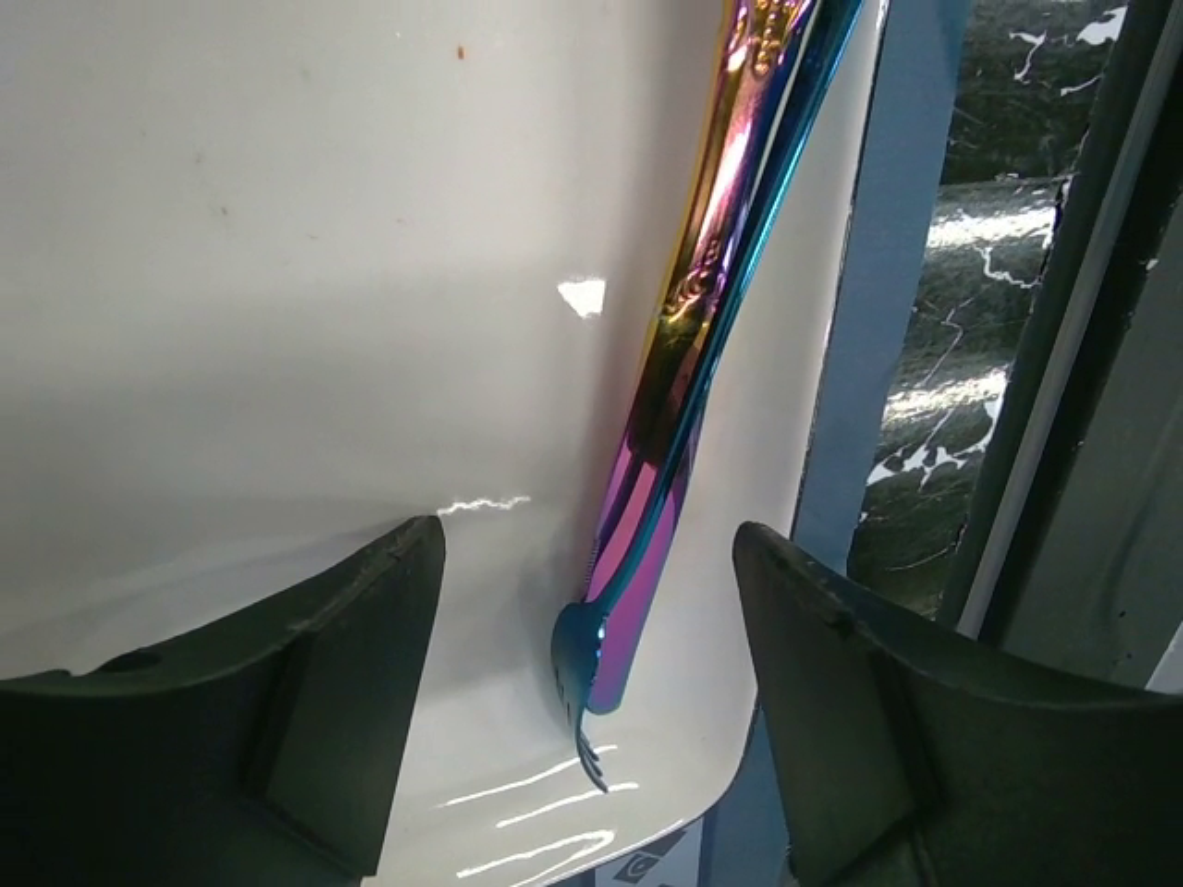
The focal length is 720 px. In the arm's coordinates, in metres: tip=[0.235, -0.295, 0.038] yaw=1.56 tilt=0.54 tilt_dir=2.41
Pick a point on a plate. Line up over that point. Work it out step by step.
Plate: at (335, 254)
Where the gripper would land: (564, 512)
Error right in the picture ≈ -0.040 m
Error up in the picture ≈ 0.060 m
Picture right, in the arm's axes = (cos(yaw), sin(yaw)) = (cos(1.56), sin(1.56)) = (0.011, 1.000)
Picture up, in the arm's axes = (-sin(yaw), cos(yaw)) = (-1.000, 0.011)
Move = error right × picture right + error up × picture up = -0.040 × (0.011, 1.000) + 0.060 × (-1.000, 0.011) = (-0.060, -0.039) m
Goal = tip + move = (0.235, -0.295) + (-0.060, -0.039) = (0.175, -0.334) m
Length of the move = √((-0.060)² + (-0.039)²) = 0.072 m
Lined up before the move (within 0.02 m)? 0.072 ≥ 0.02, so no
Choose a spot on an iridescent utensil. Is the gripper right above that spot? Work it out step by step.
Iridescent utensil: at (736, 198)
Where the gripper would land: (564, 512)
Error right in the picture ≈ 0.024 m
Error up in the picture ≈ 0.068 m
Picture right, in the arm's axes = (cos(yaw), sin(yaw)) = (cos(1.56), sin(1.56)) = (0.011, 1.000)
Picture up, in the arm's axes = (-sin(yaw), cos(yaw)) = (-1.000, 0.011)
Move = error right × picture right + error up × picture up = 0.024 × (0.011, 1.000) + 0.068 × (-1.000, 0.011) = (-0.068, 0.025) m
Goal = tip + move = (0.235, -0.295) + (-0.068, 0.025) = (0.167, -0.270) m
Length of the move = √((-0.068)² + 0.025²) = 0.072 m
Lined up (within 0.02 m)? 0.072 ≥ 0.02, so no
